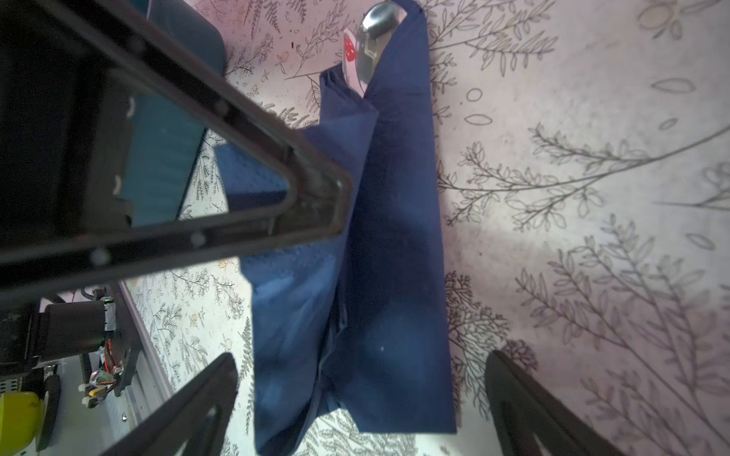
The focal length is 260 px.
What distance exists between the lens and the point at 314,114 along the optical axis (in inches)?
6.81

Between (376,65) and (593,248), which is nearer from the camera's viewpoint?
(593,248)

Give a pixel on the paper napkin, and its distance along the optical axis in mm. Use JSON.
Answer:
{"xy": [394, 257], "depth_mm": 122}

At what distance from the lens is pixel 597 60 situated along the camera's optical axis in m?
0.090

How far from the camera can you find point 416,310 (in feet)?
0.374

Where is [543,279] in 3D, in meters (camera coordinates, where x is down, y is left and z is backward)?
(0.019, -0.065, -0.092)

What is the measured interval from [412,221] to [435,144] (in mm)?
35

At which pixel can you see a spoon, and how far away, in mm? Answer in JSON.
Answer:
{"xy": [375, 24], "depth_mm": 143}

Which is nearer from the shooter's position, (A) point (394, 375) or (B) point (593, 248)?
(B) point (593, 248)

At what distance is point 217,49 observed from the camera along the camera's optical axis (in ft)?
0.807

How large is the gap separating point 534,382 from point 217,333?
22.2 cm

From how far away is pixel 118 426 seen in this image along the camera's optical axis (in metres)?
0.305

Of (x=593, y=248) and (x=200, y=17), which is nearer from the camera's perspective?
(x=593, y=248)

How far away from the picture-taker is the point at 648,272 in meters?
0.077

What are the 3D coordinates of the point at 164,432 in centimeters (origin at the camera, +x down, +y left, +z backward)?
(4.8, 4.8, -6.2)

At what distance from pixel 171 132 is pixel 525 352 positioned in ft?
0.997

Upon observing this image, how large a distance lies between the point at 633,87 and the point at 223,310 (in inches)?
10.36

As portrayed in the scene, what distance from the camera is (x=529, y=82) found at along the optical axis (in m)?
0.102

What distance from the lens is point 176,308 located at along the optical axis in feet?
0.857
